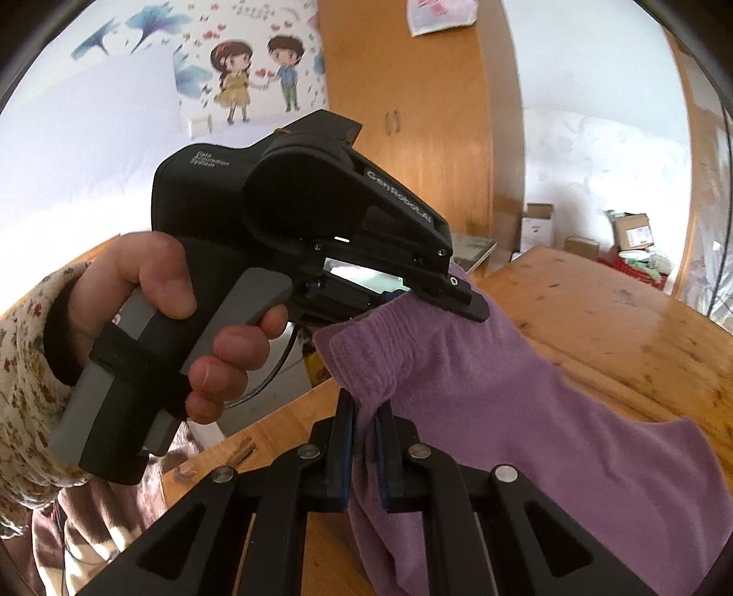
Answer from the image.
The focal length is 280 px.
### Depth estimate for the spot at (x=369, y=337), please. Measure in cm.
11.2

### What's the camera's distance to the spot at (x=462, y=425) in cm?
14.2

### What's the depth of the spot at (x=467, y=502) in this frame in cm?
5.2

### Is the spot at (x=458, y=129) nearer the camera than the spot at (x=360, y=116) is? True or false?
true

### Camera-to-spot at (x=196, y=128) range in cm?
80.6

